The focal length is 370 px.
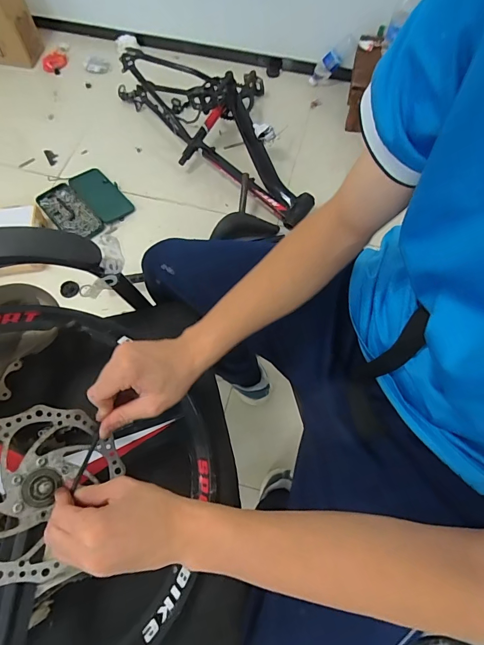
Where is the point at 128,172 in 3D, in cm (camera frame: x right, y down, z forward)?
(-40.7, -53.9, 132.1)

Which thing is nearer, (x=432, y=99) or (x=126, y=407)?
(x=432, y=99)

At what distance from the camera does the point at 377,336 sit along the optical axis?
1.621 feet

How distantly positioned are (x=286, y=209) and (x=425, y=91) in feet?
3.18

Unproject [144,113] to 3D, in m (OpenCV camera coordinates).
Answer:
(-0.376, -0.804, 1.419)

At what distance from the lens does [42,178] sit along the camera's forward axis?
51.21 inches

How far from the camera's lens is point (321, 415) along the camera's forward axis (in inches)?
19.54

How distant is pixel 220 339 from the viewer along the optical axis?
0.41 m

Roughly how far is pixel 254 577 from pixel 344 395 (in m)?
0.26

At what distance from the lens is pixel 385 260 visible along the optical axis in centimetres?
51.3

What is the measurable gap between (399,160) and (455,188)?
49 millimetres

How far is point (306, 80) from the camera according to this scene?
4.971 ft

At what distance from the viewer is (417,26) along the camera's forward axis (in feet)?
0.86

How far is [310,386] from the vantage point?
1.694 feet

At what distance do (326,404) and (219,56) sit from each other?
1.61 meters

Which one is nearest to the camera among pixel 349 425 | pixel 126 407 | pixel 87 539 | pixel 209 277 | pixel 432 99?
pixel 432 99

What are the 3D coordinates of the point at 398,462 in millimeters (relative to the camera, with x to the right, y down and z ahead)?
(189, 169, 446)

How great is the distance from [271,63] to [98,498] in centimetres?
172.4

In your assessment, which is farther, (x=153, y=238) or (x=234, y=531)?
(x=153, y=238)

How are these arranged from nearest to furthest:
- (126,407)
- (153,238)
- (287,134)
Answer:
(126,407)
(153,238)
(287,134)

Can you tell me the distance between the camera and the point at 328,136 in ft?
4.68

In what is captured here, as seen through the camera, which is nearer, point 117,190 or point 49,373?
point 49,373

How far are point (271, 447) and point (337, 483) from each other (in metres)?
0.53
